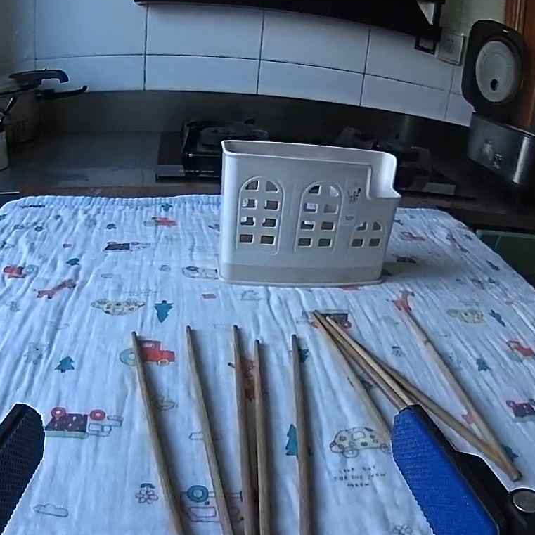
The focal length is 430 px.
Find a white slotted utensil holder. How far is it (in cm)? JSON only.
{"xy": [306, 212], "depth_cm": 43.2}
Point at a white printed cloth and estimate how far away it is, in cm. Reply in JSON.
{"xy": [46, 325], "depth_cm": 38.4}
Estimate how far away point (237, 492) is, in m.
0.25
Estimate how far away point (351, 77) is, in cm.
117.7
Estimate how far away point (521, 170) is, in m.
0.91
